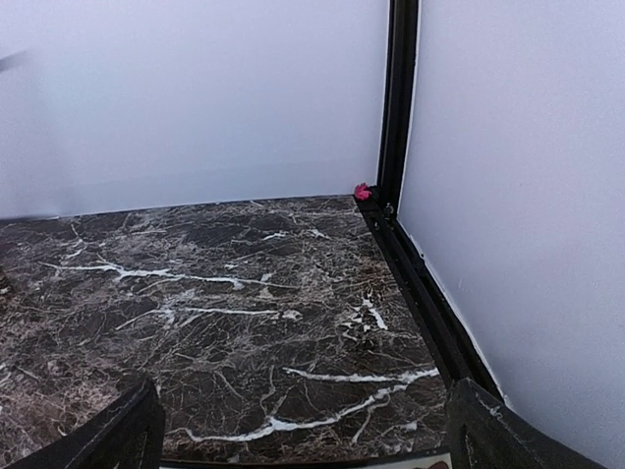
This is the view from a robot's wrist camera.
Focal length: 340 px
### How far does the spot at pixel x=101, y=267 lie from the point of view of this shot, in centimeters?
32.6

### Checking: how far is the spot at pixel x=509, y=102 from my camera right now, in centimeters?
23.7

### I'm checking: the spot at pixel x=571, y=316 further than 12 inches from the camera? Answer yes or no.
No.

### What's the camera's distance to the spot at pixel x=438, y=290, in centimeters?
36.9

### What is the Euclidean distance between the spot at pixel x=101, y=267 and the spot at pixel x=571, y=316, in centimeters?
44.3

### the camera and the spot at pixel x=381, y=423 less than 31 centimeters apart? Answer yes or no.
Yes.

